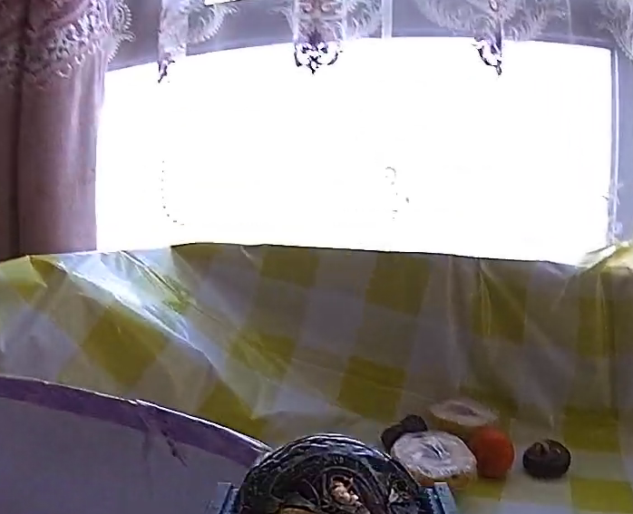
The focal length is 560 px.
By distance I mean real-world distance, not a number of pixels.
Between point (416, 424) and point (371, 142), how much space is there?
0.321m

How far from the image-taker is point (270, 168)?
66.7 cm

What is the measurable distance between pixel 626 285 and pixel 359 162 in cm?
31.9

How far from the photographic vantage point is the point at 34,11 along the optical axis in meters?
0.499

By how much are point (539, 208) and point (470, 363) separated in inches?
9.57

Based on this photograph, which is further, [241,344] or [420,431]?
[241,344]

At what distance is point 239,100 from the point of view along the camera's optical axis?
677mm

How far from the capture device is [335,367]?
21.87 inches

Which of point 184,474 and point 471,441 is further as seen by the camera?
point 471,441

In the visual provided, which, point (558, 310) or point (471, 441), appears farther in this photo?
point (558, 310)

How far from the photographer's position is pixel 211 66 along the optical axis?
27.06 inches

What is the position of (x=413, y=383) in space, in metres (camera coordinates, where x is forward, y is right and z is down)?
(0.544, 0.098, 0.126)

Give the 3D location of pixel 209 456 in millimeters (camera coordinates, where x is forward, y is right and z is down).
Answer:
(239, -49, 89)

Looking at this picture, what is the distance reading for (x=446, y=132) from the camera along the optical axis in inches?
23.75

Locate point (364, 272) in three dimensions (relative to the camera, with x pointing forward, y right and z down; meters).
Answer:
(0.567, 0.048, 0.015)

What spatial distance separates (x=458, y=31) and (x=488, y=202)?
20.1 centimetres

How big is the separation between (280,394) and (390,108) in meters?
0.341

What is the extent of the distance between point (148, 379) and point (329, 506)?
0.373 meters

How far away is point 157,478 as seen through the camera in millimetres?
256

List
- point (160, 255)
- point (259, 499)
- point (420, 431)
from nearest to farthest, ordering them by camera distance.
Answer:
point (259, 499) → point (420, 431) → point (160, 255)

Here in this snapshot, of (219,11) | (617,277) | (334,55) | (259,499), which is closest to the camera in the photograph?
(259,499)

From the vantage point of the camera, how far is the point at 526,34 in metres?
0.636

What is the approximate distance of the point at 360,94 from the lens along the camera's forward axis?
63.4cm
